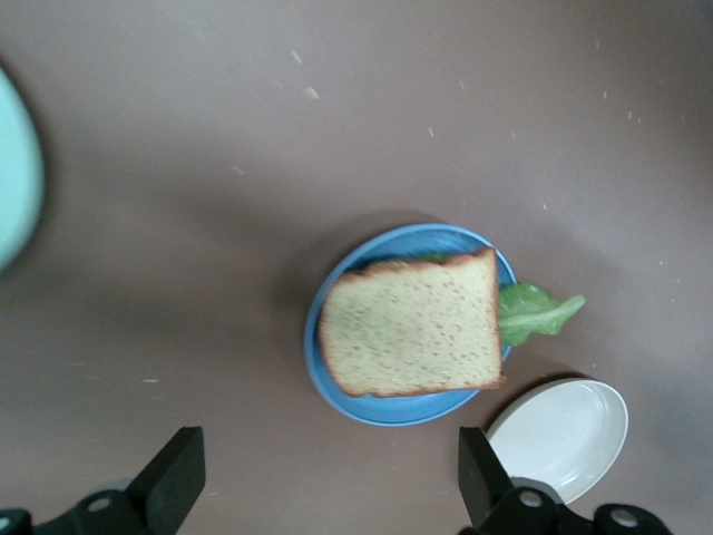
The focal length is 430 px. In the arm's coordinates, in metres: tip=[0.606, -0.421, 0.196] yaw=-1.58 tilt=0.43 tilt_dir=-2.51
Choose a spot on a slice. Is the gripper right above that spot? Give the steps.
Slice: pixel (409, 328)
Going straight down, the gripper lands at: (278, 247)
Offset right in the picture: about 0.101 m
Offset up in the picture: about -0.073 m
Picture right, in the arm's axes = (cos(yaw), sin(yaw)) = (cos(-1.58), sin(-1.58)) = (-0.009, -1.000)
Picture up, in the arm's axes = (-sin(yaw), cos(yaw)) = (1.000, -0.009)
Move = offset right * picture right + offset up * picture up = 0.101 * (-0.009, -1.000) + (-0.073) * (1.000, -0.009) = (-0.074, -0.100) m
Goal = tip + move = (0.606, -0.421) + (-0.074, -0.100) = (0.532, -0.521) m
Distance to move = sqrt((-0.074)^2 + (-0.100)^2) = 0.124 m
Lined up (within 0.02 m)? 0.124 >= 0.02, so no
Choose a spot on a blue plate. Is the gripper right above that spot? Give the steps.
Blue plate: pixel (414, 240)
Going straight down, the gripper lands at: (278, 247)
Offset right in the picture: about 0.112 m
Offset up in the picture: about -0.002 m
Picture right, in the arm's axes = (cos(yaw), sin(yaw)) = (cos(-1.58), sin(-1.58)) = (-0.009, -1.000)
Picture up, in the arm's axes = (-sin(yaw), cos(yaw)) = (1.000, -0.009)
Move = offset right * picture right + offset up * picture up = 0.112 * (-0.009, -1.000) + (-0.002) * (1.000, -0.009) = (-0.003, -0.112) m
Goal = tip + move = (0.606, -0.421) + (-0.003, -0.112) = (0.603, -0.533) m
Distance to move = sqrt((-0.003)^2 + (-0.112)^2) = 0.112 m
Lined up (within 0.02 m)? 0.112 >= 0.02, so no
